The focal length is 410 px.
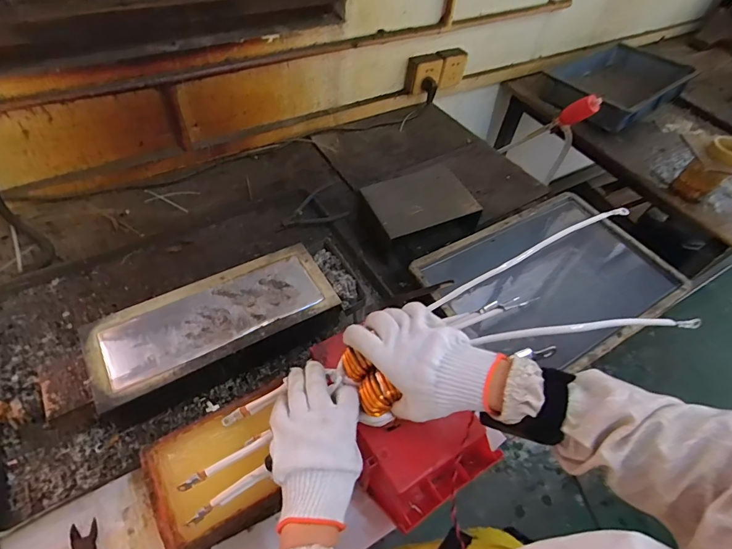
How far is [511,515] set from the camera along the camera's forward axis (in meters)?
1.316

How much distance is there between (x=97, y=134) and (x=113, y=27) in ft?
0.704

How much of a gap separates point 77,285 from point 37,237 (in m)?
0.170

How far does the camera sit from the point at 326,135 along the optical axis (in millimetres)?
1069

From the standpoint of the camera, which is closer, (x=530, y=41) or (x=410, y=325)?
(x=410, y=325)

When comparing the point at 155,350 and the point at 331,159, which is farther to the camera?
the point at 331,159

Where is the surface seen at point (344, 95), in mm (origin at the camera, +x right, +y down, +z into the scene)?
(-55, -464, 1049)

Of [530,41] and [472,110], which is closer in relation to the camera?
[530,41]

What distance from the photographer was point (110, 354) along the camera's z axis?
54.1 centimetres

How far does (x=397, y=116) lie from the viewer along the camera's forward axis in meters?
1.172

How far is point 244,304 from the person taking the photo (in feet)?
1.978

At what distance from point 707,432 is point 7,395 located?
825mm

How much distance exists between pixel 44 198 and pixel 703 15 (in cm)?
249.6

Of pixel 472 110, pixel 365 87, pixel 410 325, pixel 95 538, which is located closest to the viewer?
pixel 410 325

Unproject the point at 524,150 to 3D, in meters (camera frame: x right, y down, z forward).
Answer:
(0.562, -0.442, 1.440)

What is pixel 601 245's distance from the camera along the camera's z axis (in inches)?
33.61

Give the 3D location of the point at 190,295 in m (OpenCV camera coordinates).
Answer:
(-0.262, 0.031, 0.607)

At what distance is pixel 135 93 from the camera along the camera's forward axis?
31.33 inches

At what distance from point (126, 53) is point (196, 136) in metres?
0.204

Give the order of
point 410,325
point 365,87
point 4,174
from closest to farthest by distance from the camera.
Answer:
point 410,325 < point 4,174 < point 365,87

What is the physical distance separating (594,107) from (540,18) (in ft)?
1.285

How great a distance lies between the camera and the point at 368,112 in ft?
3.676

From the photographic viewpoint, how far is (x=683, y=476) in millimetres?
305
